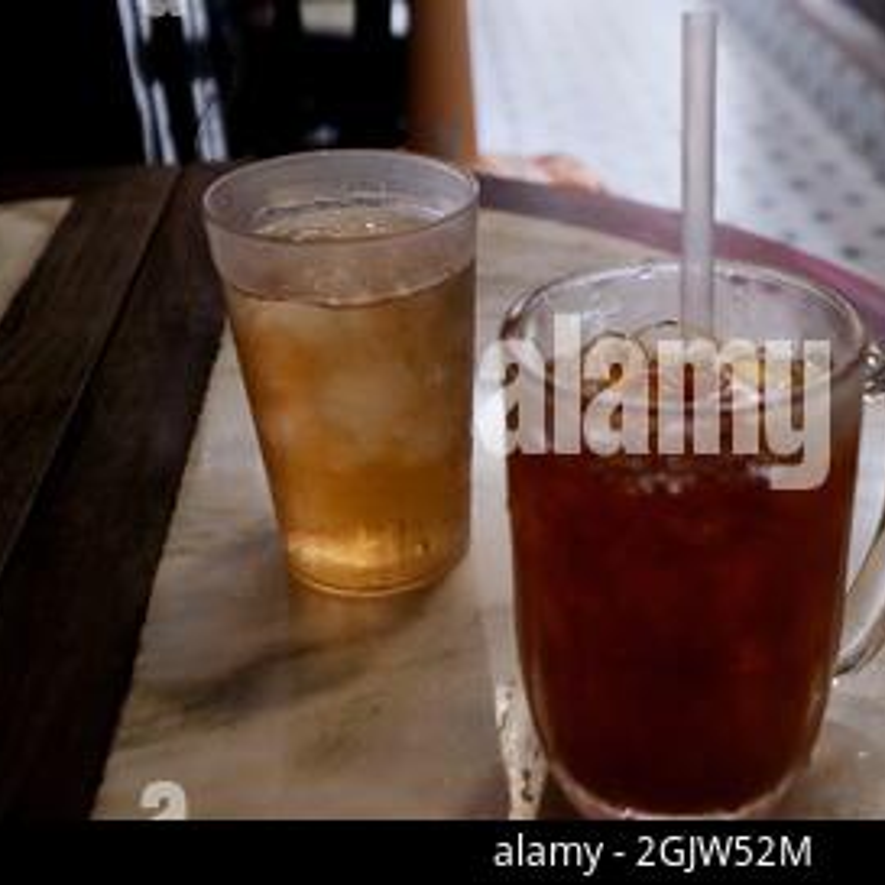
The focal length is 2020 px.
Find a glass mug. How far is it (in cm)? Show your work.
Position in the image: (705, 555)
Endpoints: (633, 815), (789, 277)
Size in the image = sqrt((789 - 633)^2 + (815 - 277)^2) = 560 px
Physical size ≈ 14.3 cm
Distance = focal length * physical size / size in the image = 2020 * 14.3 / 560 = 51.6 cm
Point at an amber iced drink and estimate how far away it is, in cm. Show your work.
Position in the image: (354, 358)
Endpoints: (332, 153), (384, 591)
Size in the image = sqrt((384 - 332)^2 + (591 - 153)^2) = 441 px
Physical size ≈ 12.8 cm
Distance = focal length * physical size / size in the image = 2020 * 12.8 / 441 = 58.6 cm
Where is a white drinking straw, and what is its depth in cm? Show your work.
Position in the image: (698, 170)
Endpoints: (698, 329), (701, 11)
Size in the image = sqrt((701 - 698)^2 + (329 - 11)^2) = 318 px
Physical size ≈ 8.4 cm
Distance = focal length * physical size / size in the image = 2020 * 8.4 / 318 = 53.4 cm
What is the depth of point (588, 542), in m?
0.501
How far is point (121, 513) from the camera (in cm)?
64.4
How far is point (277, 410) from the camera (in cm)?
58.6
